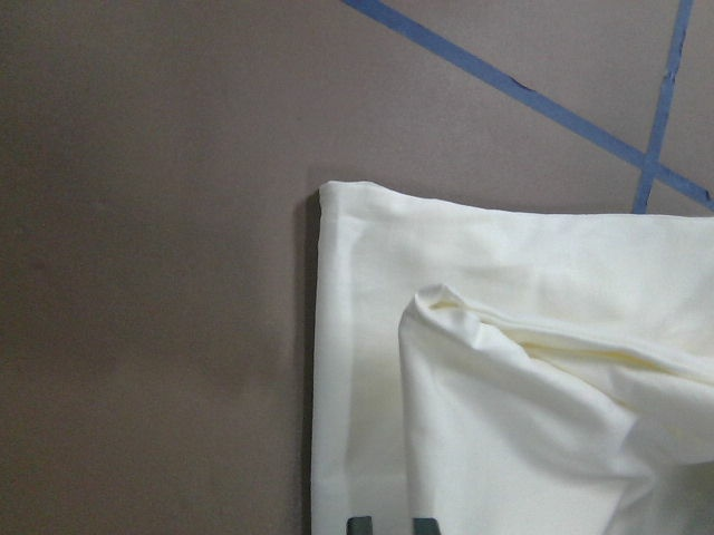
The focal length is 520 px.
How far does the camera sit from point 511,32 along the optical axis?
0.275 meters

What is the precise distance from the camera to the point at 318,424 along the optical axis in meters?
0.225

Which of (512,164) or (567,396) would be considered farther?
(512,164)

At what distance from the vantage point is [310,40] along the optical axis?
238mm

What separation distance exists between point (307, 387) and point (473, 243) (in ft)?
0.333

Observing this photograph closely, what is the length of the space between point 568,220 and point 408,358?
13.1cm

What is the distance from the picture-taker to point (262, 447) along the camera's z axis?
221mm

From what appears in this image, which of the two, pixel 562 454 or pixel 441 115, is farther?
pixel 441 115

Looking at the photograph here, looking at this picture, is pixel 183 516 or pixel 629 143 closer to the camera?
pixel 183 516

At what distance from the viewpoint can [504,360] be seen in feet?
0.670

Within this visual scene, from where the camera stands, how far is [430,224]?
23.7 cm

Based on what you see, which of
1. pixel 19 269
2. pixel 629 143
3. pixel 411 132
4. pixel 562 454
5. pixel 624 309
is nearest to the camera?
pixel 19 269

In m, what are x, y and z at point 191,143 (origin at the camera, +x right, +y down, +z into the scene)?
(-0.070, -0.054, 0.219)

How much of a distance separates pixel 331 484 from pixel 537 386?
3.82 inches

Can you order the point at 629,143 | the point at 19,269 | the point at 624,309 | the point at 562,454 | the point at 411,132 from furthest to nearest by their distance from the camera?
1. the point at 629,143
2. the point at 624,309
3. the point at 411,132
4. the point at 562,454
5. the point at 19,269

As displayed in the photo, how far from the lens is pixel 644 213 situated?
0.980ft

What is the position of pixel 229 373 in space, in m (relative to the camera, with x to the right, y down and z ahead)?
(-0.054, 0.044, 0.218)

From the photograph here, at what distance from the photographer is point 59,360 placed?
7.81 inches

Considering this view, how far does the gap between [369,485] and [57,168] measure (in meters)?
0.185

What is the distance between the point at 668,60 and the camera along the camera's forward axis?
31.4cm

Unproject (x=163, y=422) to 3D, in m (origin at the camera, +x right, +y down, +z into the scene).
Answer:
(-0.078, 0.062, 0.209)

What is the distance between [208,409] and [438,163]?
0.510 feet

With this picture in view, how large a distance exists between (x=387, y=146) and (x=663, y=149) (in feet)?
0.586
